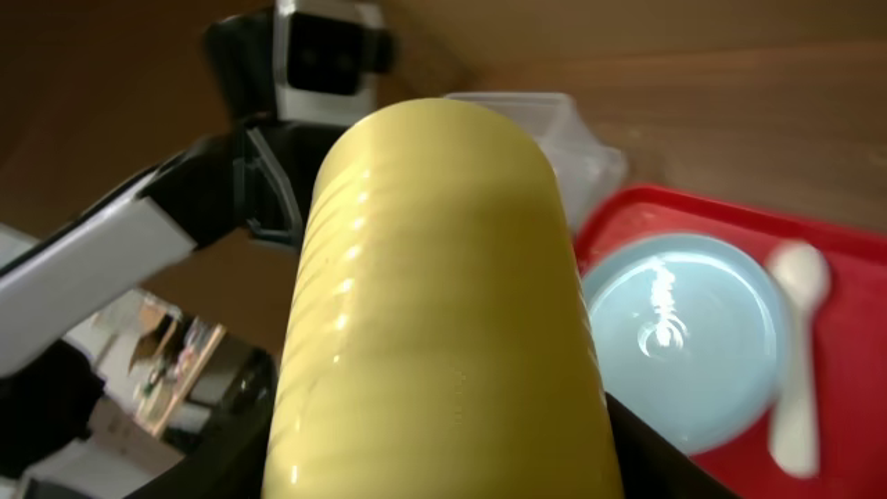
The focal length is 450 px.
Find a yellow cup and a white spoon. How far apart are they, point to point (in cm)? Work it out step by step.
Yellow cup: at (441, 395), depth ≈ 6.6 cm
White spoon: at (796, 265), depth ≈ 31.6 cm
Offset in the image plane ≈ 25.4 cm
Depth offset = 31.6 − 6.6 = 25.0 cm
Distance = √(offset in the image plane² + depth offset²) = √(25.4² + 25.0²) = 35.6 cm
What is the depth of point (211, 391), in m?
2.46
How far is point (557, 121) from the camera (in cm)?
44.8
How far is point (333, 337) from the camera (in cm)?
7.3
